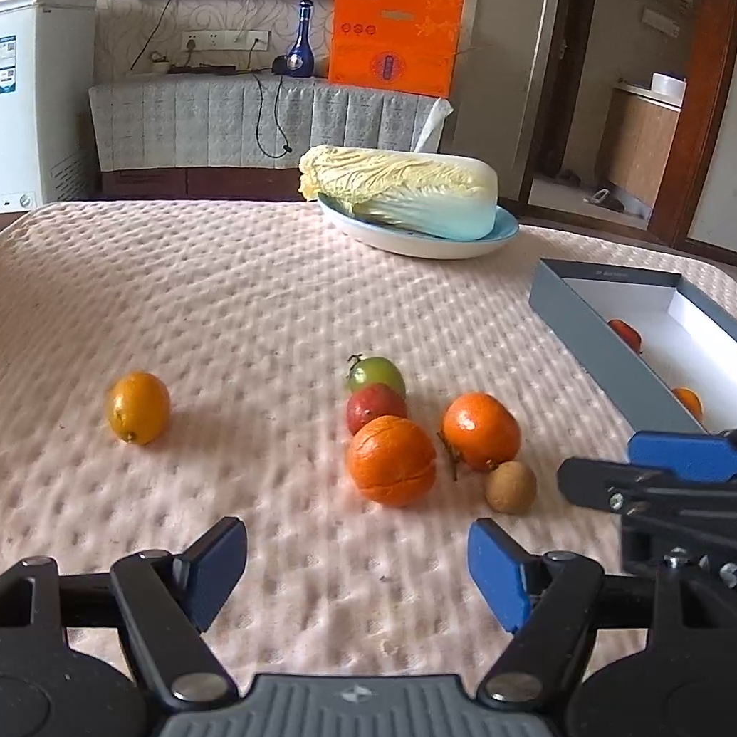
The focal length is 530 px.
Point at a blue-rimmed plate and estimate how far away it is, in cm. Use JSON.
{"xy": [417, 242], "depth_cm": 43.8}
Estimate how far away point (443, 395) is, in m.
0.31
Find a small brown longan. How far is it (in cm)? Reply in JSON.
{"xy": [510, 487], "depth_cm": 22.9}
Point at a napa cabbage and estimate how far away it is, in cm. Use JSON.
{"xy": [401, 190], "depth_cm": 46.6}
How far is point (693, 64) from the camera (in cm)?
187.6
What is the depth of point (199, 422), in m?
0.27
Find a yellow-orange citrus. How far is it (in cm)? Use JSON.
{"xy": [137, 408], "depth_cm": 23.5}
